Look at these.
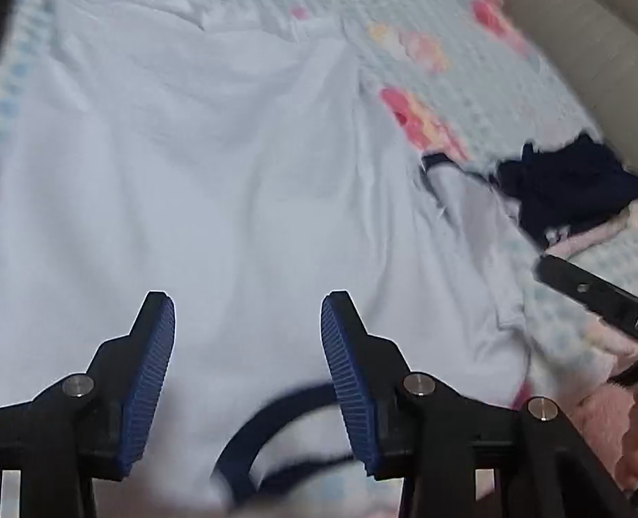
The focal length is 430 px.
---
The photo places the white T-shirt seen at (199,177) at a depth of 11 inches.
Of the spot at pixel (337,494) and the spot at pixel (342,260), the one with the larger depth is the spot at pixel (342,260).
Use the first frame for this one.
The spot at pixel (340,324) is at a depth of 4 inches.
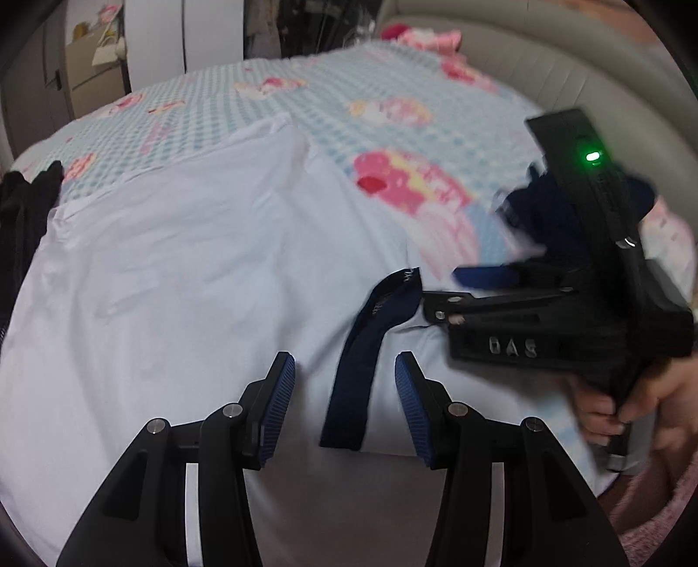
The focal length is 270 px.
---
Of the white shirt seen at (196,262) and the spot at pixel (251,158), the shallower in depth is the white shirt seen at (196,262).
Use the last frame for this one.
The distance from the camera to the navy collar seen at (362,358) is 5 inches.
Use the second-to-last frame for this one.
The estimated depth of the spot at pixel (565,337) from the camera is 15 inches.
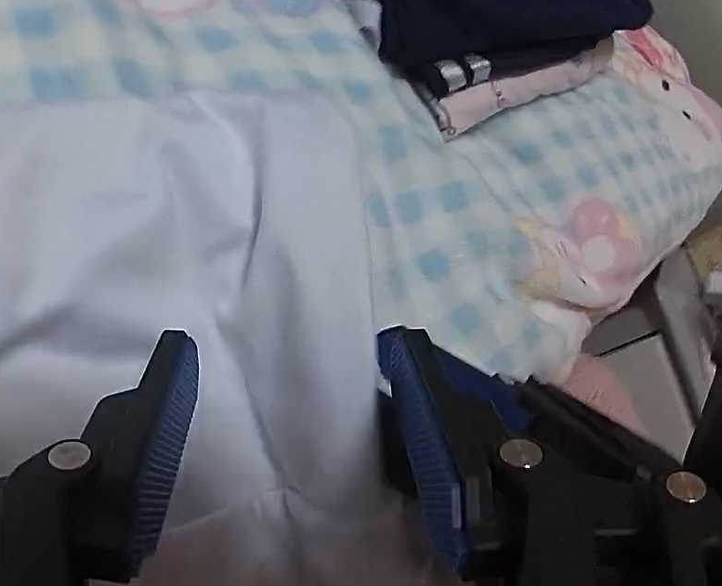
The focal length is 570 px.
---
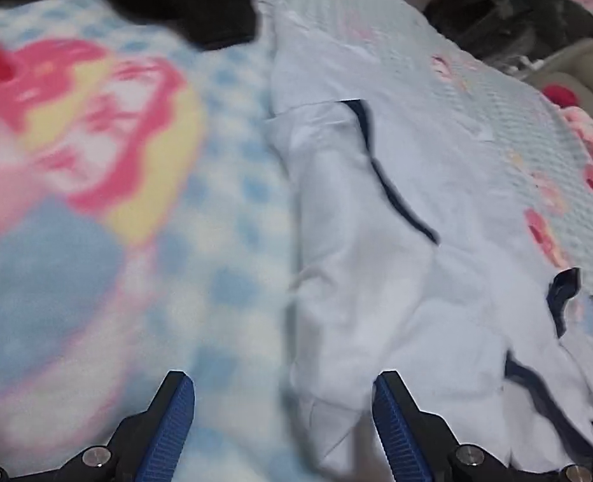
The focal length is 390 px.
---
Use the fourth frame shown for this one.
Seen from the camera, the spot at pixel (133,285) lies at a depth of 4 inches.
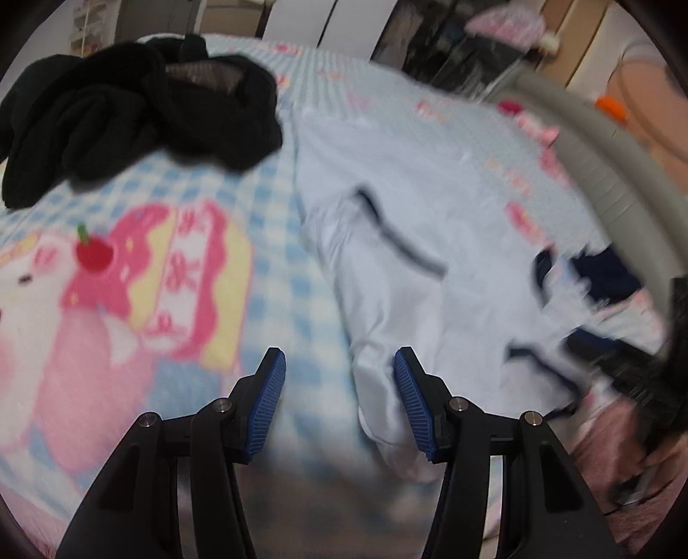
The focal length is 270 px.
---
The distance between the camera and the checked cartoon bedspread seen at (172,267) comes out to 5 inches.
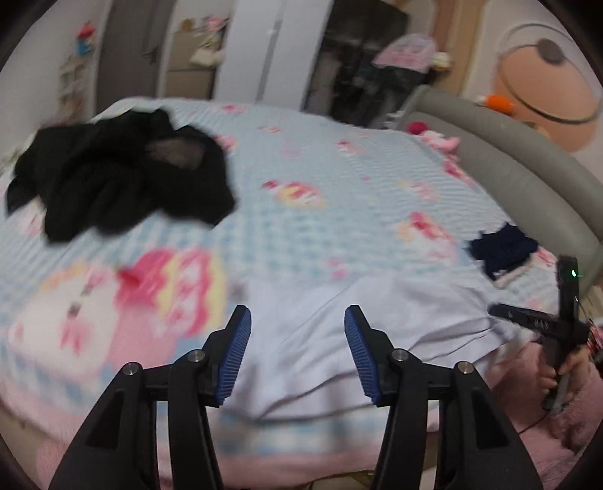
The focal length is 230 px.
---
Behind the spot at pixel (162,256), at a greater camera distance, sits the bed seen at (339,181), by 14 inches.
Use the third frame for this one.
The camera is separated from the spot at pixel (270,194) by 6 inches.
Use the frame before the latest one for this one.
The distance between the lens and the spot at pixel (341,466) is 4 inches.
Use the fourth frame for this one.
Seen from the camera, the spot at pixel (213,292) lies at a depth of 5 inches.
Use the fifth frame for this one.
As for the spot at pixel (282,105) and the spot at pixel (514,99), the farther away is the spot at pixel (514,99).
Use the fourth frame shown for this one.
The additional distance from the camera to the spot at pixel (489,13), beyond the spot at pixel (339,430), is 65 inches.
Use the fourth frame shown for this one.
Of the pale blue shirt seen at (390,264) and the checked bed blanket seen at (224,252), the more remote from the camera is the pale blue shirt.
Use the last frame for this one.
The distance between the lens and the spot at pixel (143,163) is 11 inches.
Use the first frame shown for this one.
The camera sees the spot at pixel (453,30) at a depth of 29 inches.
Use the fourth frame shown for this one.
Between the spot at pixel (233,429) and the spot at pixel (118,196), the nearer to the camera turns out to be the spot at pixel (233,429).
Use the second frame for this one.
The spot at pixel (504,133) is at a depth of 14 inches.
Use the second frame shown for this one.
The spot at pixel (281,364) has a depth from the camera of 4 inches.
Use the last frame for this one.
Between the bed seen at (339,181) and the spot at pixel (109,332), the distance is 23 inches.
